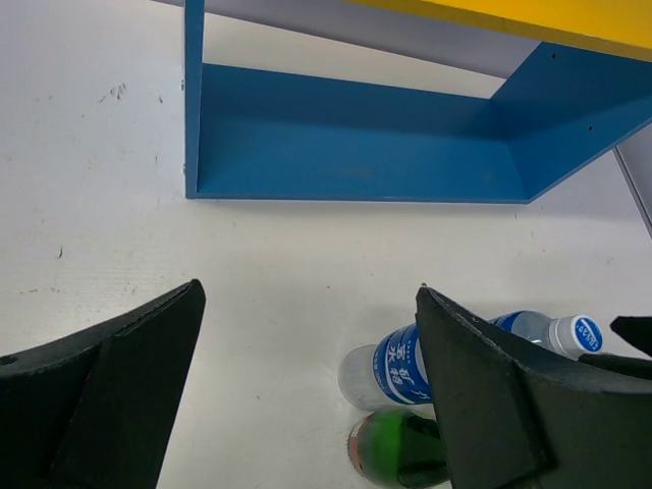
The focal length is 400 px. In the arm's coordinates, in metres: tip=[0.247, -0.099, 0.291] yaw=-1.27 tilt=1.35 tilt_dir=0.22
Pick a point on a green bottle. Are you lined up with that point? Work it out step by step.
Green bottle: at (394, 445)
Spot straight below the gripper: (228, 384)
Offset right in the image ≈ 0.129 m
Offset up in the image ≈ -0.052 m
Image right, in the arm's axes = (cos(yaw), sin(yaw)) = (cos(-1.27), sin(-1.27)) = (0.296, -0.955)
Image up, in the arm's axes = (-sin(yaw), cos(yaw)) = (0.955, 0.296)
Move = offset right × image right + offset up × image up = 0.129 × (0.296, -0.955) + (-0.052) × (0.955, 0.296) = (-0.011, -0.139) m
New position = tip + move = (0.247, -0.099) + (-0.011, -0.139) = (0.236, -0.238) m
Length of the move = √((-0.011)² + (-0.139)²) = 0.139 m
Lined up (within 0.02 m)? 0.139 ≥ 0.02, so no
